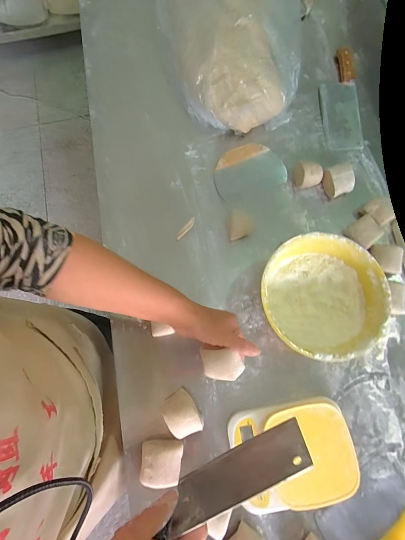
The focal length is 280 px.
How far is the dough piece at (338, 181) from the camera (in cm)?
59.0
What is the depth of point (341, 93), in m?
0.649
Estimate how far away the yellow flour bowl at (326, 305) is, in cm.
49.8
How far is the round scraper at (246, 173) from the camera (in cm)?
61.2
